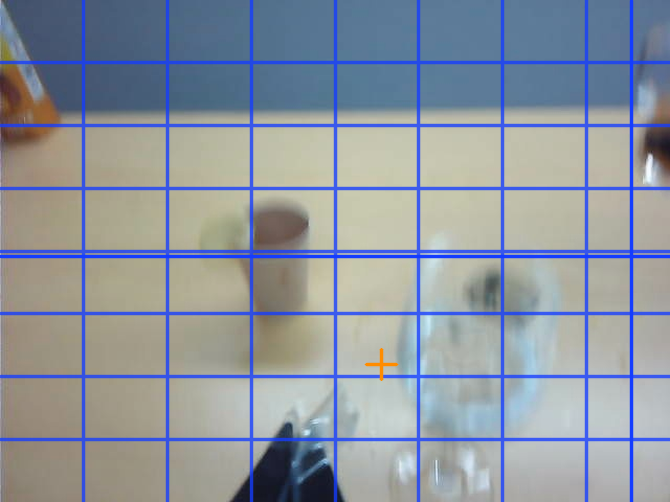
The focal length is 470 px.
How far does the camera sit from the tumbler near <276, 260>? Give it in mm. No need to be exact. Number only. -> 407
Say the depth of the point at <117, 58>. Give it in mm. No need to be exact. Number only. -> 743
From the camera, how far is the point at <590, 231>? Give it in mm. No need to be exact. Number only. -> 550
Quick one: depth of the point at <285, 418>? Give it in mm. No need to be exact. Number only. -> 391
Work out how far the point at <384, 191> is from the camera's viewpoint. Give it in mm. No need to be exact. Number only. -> 622
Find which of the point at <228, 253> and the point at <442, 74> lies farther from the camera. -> point at <442, 74>
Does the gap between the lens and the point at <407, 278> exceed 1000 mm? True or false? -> false
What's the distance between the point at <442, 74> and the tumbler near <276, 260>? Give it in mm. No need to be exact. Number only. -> 490
